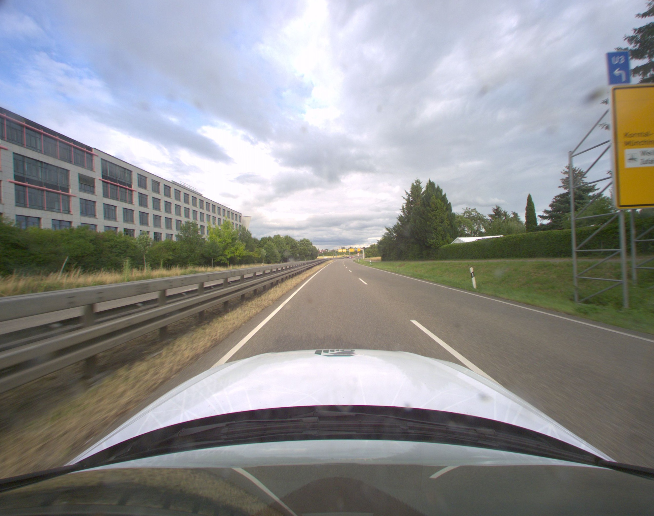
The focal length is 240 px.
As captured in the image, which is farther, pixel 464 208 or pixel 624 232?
pixel 464 208

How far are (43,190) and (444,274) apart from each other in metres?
46.2

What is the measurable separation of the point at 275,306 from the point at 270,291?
9.26 feet

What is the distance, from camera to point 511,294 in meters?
9.06

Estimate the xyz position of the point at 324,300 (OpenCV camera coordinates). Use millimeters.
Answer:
(-247, 1542, 8605)

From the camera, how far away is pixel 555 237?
694 inches

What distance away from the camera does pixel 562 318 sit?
5707mm

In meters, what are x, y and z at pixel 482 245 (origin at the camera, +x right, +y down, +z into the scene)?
(15.99, -1.14, 25.98)

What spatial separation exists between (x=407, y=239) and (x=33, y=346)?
165 ft

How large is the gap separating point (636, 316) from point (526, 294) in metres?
3.80

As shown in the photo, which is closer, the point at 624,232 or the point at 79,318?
the point at 79,318

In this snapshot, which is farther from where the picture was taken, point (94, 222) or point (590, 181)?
point (94, 222)

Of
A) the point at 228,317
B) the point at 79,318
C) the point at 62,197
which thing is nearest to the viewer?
the point at 79,318

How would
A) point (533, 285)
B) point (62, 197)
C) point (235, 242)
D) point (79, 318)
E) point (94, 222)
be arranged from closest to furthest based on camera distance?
1. point (79, 318)
2. point (533, 285)
3. point (62, 197)
4. point (94, 222)
5. point (235, 242)

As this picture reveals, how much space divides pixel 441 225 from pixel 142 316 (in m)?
37.6

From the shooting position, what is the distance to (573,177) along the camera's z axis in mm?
7587

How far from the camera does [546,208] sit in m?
32.0

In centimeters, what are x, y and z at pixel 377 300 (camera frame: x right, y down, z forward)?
(160, 152, 847)

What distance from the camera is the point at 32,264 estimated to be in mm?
20349

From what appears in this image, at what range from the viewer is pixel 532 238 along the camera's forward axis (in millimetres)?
19629

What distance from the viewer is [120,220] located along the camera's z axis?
132 ft

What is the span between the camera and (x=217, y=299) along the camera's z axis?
5.79 meters

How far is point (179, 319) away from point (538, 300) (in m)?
9.65
